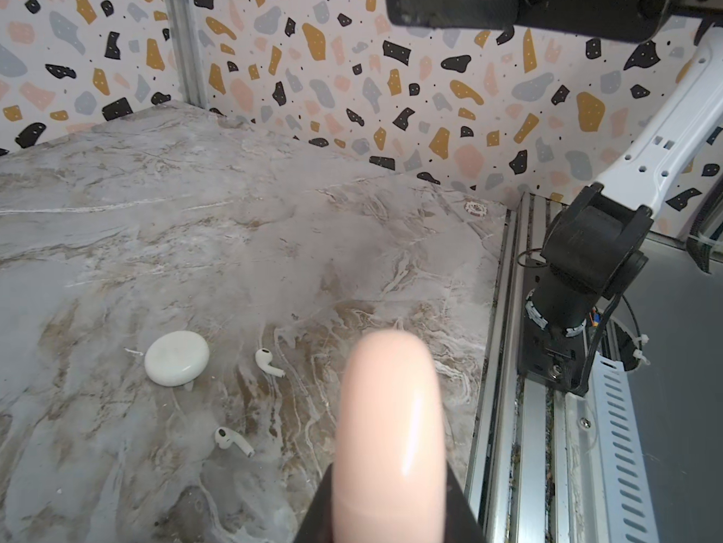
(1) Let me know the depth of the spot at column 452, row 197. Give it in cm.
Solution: 63.5cm
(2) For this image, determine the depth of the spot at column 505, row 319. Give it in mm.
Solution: 429mm
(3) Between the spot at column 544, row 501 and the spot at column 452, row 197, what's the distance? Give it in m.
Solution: 0.457m
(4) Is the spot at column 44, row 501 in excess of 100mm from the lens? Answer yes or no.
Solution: Yes
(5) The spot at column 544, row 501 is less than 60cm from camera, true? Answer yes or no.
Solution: Yes
